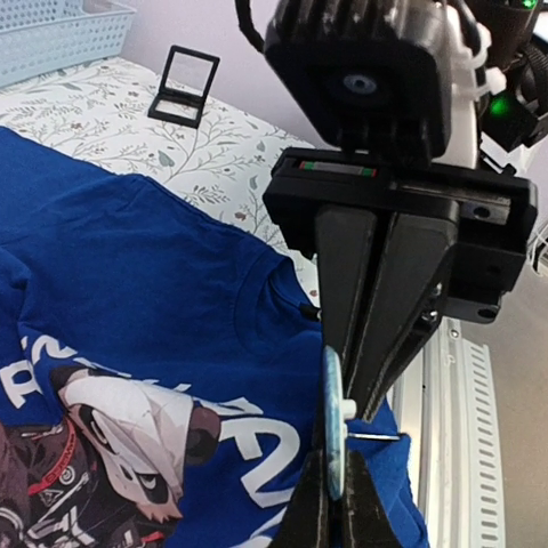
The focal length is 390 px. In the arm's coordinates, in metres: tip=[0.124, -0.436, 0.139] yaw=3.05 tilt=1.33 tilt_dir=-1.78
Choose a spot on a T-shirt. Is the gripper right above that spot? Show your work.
T-shirt: at (147, 351)
Where the gripper would land: (285, 496)
Error right in the picture ≈ -0.066 m
Error up in the picture ≈ 0.100 m
Picture right, in the arm's axes = (cos(yaw), sin(yaw)) = (cos(3.05), sin(3.05)) = (-0.996, 0.091)
Picture up, in the arm's axes = (-sin(yaw), cos(yaw)) = (-0.091, -0.996)
Move = error right · picture right + error up · picture up = -0.066 · (-0.996, 0.091) + 0.100 · (-0.091, -0.996) = (0.057, -0.106) m
Target = tip + move = (0.124, -0.436) + (0.057, -0.106) = (0.181, -0.542) m
Length of the move = √(0.057² + (-0.106)²) = 0.120 m
Lined up (within 0.02 m)? 0.120 ≥ 0.02, so no
